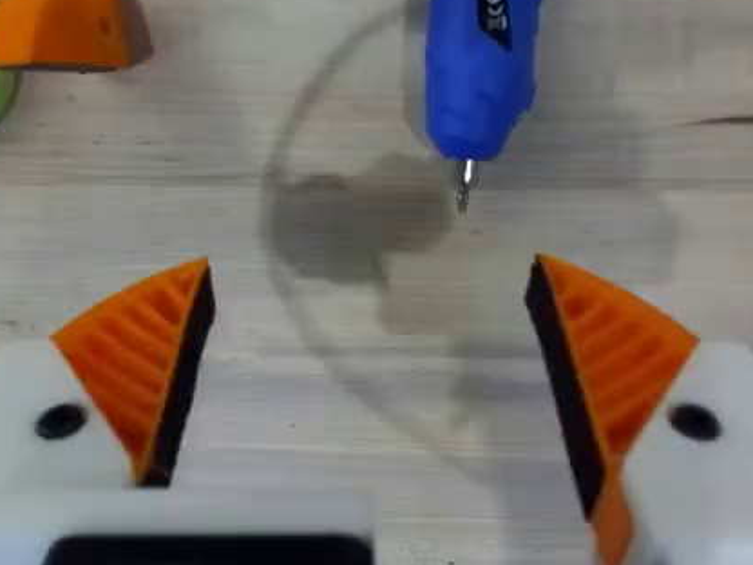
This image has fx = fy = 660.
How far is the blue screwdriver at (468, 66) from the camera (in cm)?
27.5
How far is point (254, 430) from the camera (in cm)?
36.3
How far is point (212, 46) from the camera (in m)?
0.316
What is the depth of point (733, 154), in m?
0.312
